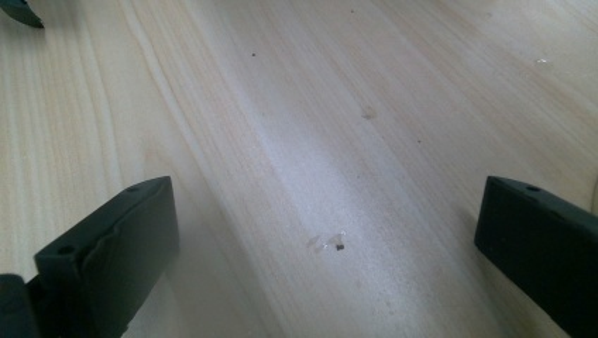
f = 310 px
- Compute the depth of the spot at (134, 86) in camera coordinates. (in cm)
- About 13 centimetres
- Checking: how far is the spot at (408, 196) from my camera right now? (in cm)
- About 10 centimetres
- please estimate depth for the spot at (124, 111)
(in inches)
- About 5 inches
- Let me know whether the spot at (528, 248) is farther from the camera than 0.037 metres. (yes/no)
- Yes
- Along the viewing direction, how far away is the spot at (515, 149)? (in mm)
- About 111 millimetres
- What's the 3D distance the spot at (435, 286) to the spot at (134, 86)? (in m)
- About 0.13 metres
